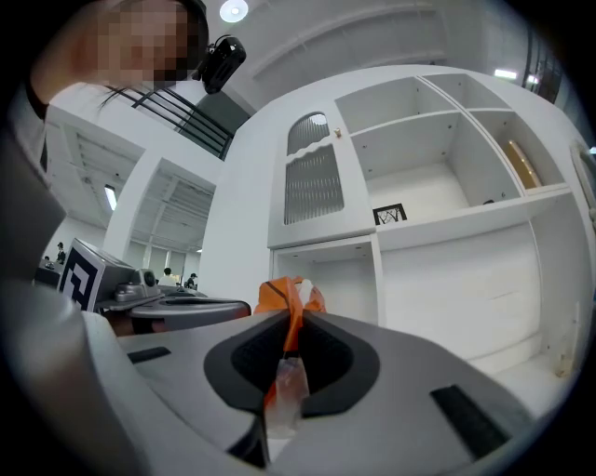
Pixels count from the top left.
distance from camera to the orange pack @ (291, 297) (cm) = 12
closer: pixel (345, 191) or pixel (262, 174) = pixel (345, 191)
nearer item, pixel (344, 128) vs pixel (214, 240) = pixel (344, 128)
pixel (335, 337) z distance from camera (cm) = 7
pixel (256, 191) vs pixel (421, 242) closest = pixel (421, 242)
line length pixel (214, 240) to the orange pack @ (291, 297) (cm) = 131
